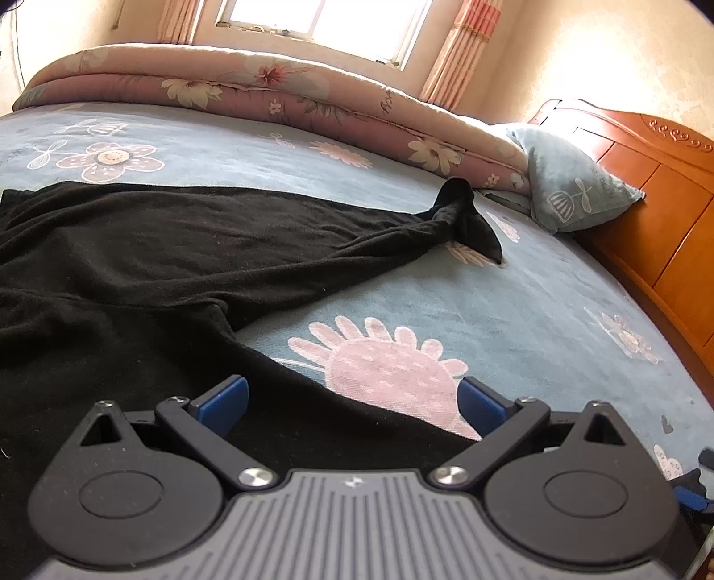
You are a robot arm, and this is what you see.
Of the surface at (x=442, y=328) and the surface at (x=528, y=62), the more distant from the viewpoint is the surface at (x=528, y=62).
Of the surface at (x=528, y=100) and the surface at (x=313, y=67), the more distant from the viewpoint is the surface at (x=528, y=100).
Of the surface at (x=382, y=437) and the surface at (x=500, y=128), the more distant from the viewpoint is the surface at (x=500, y=128).
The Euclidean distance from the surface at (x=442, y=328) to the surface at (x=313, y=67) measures 740 millimeters.
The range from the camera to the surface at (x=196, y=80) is 624 millimeters.
